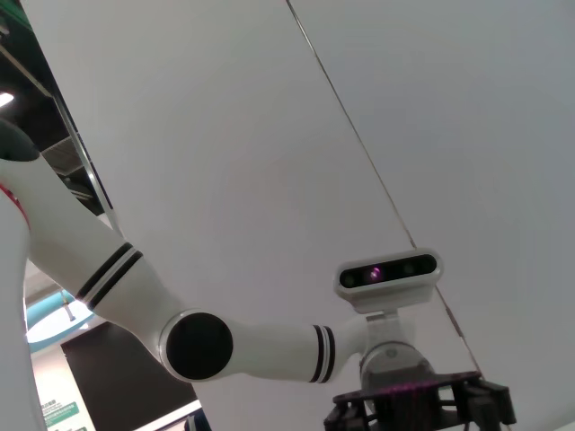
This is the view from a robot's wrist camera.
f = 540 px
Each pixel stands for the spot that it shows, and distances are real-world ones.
Q: Next, the distance between pixel column 29, row 111 and pixel column 230, row 188.
A: Around 83.0in, point to point.
Q: which is deeper pixel column 335, row 14 or pixel column 416, row 265
A: I'd go with pixel column 335, row 14.
Q: What depth does the camera see pixel column 29, row 111 at?
A: Pixel column 29, row 111 sits about 100.8in away.
Q: How far away from the viewer does pixel column 547, row 38 sit?
A: Somewhere near 29.9in.
Q: Pixel column 230, row 188 — depth?
A: Depth: 33.0in.
